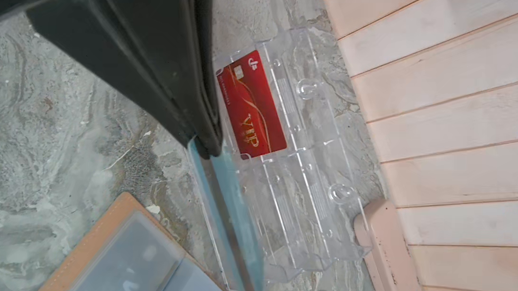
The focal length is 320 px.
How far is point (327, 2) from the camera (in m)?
0.543
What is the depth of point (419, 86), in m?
0.482
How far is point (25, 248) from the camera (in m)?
0.219
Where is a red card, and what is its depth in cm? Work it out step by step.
Location: (252, 112)
Edge pixels: (236, 60), (265, 154)
Span in pixels = √((265 - 236)² + (154 - 60)²) = 98 px
Physical span ≈ 8.7 cm
Distance from the camera = focal length · physical span / span in pixels = 320 · 8.7 / 98 = 28.4 cm
